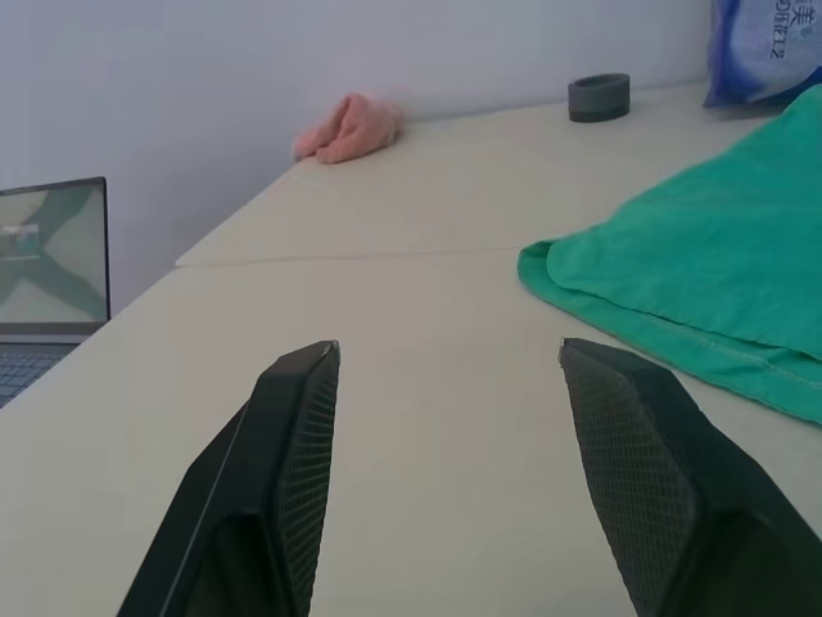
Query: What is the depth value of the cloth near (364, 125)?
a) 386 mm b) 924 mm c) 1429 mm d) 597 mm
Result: d
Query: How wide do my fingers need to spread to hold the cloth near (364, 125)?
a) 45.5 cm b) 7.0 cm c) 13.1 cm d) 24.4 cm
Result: b
